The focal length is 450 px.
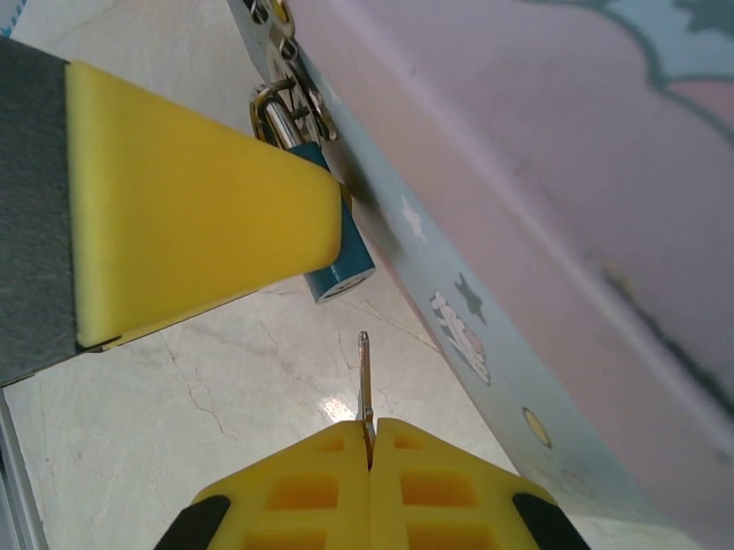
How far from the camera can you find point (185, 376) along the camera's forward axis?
228 millimetres

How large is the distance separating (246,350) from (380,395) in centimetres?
7.3

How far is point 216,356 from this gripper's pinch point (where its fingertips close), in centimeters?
14.5

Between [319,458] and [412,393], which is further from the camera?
[412,393]

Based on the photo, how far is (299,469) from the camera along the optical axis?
0.236 ft

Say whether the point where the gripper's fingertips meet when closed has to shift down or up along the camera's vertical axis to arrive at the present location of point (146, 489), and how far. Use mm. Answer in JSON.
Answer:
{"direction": "down", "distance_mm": 75}

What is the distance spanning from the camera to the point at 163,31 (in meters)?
0.29

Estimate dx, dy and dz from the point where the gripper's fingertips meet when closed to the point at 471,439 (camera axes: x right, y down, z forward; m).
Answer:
(0.035, 0.019, 0.057)

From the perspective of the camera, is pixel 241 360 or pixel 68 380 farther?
pixel 68 380

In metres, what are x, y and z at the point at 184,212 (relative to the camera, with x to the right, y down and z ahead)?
(-0.023, -0.008, 0.058)

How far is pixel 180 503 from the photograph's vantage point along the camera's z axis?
0.706ft

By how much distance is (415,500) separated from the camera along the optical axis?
0.07 metres

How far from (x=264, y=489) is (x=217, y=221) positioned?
1.56 inches

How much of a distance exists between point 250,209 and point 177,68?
26.3 cm

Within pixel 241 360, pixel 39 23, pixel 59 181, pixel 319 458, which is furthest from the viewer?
pixel 39 23

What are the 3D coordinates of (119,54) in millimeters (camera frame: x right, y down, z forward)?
(-173, -159, 319)

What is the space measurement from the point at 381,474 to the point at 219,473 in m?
0.16

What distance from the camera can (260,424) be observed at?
19.7 centimetres

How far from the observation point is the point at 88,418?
0.872 ft

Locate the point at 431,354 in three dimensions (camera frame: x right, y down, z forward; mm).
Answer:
(25, 28, 162)

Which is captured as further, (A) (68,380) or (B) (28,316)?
(A) (68,380)

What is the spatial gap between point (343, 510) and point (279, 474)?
0.01 metres

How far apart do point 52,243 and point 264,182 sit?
2.7 centimetres

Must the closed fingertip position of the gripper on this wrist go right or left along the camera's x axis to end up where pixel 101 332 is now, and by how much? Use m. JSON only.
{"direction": "left", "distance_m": 0.033}

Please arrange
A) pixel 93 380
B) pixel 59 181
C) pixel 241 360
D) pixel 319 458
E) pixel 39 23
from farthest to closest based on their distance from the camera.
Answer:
1. pixel 39 23
2. pixel 93 380
3. pixel 241 360
4. pixel 319 458
5. pixel 59 181

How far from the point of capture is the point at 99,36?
13.37 inches

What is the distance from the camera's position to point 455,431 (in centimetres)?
15.3
